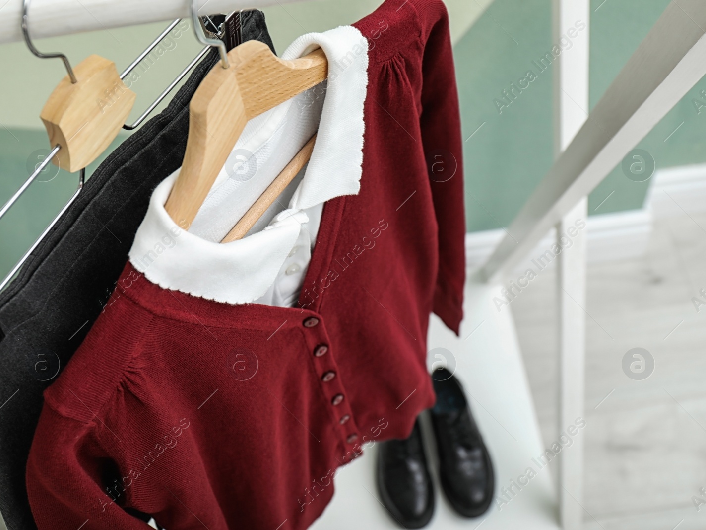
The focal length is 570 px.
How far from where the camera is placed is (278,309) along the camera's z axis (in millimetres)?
513

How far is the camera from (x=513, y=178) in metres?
1.29

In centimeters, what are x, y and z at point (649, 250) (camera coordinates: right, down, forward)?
(79, -4, 153)

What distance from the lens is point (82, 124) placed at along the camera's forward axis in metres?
0.37

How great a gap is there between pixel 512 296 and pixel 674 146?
22.5 inches

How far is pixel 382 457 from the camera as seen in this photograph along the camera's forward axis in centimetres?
108

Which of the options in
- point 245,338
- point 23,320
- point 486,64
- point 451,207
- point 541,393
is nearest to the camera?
point 23,320

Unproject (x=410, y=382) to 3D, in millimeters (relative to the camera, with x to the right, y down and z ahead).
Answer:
(80, 166, 803)

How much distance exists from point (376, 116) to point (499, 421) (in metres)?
0.82

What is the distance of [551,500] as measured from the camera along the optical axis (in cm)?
105

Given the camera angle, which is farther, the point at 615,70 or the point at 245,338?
the point at 615,70

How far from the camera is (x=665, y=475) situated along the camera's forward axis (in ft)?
4.09

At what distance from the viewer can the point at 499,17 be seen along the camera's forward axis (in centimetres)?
96

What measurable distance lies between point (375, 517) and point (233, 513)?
0.42 meters

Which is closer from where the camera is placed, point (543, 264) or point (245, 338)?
point (245, 338)

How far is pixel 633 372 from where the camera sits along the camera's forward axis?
4.50ft

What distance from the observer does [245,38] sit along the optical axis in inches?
20.4

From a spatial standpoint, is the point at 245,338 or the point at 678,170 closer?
the point at 245,338

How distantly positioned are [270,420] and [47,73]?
0.55 metres

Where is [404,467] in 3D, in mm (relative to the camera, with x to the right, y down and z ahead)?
(96, 378, 1064)

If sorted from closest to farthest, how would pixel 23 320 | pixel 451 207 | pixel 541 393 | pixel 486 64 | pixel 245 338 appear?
pixel 23 320, pixel 245 338, pixel 451 207, pixel 486 64, pixel 541 393

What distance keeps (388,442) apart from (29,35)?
0.92m

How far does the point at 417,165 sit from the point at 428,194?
0.05 m
